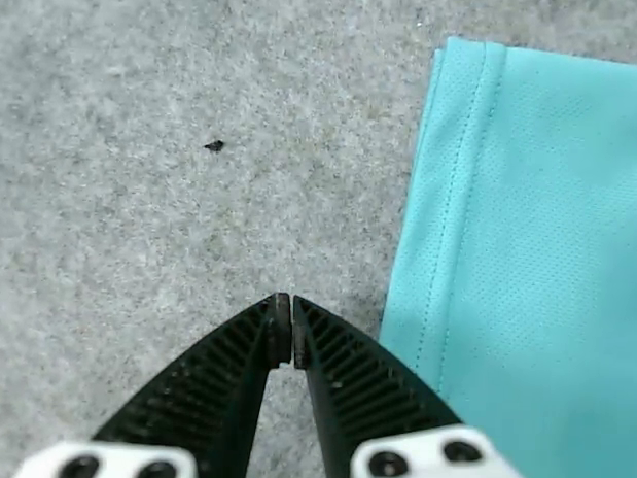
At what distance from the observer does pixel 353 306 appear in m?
0.151

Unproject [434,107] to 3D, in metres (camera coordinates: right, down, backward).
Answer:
(0.039, -0.043, -0.156)

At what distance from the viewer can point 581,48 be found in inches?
6.06

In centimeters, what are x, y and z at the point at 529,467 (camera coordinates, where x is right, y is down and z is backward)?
(6.1, 6.6, -14.0)

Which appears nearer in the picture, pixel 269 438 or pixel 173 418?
pixel 173 418

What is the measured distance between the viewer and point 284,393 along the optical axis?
0.151m

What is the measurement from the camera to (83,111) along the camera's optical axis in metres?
0.172

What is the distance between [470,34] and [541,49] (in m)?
0.023

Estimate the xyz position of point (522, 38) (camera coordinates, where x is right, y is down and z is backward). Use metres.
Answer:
(0.068, -0.066, -0.156)

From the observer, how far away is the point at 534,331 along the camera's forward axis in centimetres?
14.4

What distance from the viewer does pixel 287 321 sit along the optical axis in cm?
12.1

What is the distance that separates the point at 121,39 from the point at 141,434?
0.149 meters

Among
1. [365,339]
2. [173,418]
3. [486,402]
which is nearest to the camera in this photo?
[173,418]

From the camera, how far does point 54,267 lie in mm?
166

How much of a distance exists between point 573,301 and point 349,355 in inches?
3.23

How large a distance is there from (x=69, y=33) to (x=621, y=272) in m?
0.208

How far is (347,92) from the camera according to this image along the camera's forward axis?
16.2cm

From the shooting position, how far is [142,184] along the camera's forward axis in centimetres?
16.6

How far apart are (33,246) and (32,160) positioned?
0.106 feet

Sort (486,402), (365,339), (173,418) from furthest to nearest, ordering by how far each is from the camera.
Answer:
(486,402) → (365,339) → (173,418)

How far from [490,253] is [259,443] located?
0.094 m

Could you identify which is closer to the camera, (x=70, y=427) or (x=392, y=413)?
(x=392, y=413)

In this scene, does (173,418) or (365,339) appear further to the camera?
(365,339)
